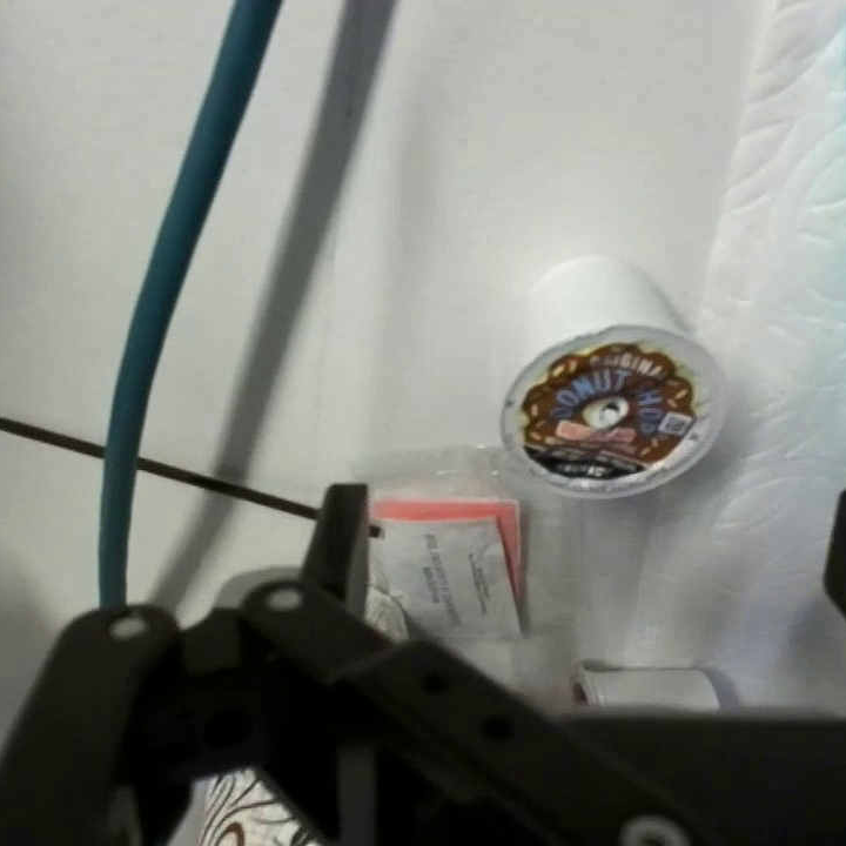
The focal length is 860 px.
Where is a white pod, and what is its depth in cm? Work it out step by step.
Position in the image: (610, 427)
Endpoints: (594, 497), (643, 275)
Size in pixels = √((643 - 594)² + (497 - 275)²) = 227 px
Actual size ≈ 5.6 cm
Depth = focal length × actual size / size in pixels = 860 × 5.6 / 227 = 21.2 cm
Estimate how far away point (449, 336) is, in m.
0.24
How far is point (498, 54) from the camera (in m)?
0.19
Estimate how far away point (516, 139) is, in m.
0.20
